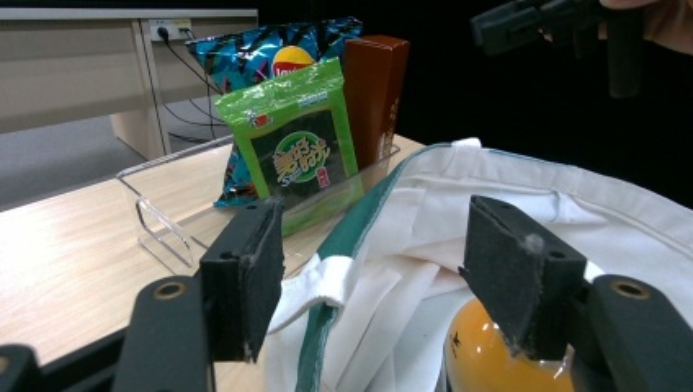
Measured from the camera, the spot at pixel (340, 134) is 0.346 m away.
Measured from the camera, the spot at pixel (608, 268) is 0.300 m away.
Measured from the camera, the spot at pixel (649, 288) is 0.064 m away.
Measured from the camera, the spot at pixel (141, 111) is 1.560 m away.
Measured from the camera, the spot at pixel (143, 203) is 0.297 m away.
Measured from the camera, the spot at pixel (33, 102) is 1.203 m away.
